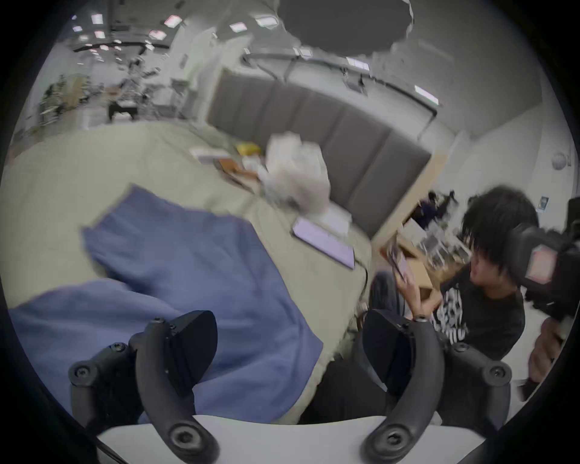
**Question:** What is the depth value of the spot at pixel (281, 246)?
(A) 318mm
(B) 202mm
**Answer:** A

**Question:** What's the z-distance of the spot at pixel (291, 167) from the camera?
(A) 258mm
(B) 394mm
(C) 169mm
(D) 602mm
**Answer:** B

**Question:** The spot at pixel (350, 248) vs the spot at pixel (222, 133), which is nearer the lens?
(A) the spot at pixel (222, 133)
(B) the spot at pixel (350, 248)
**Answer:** B

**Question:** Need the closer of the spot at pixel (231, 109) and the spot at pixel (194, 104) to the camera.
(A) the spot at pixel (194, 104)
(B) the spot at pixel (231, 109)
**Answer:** B

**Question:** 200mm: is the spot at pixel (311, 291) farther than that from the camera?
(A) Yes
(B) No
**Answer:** A

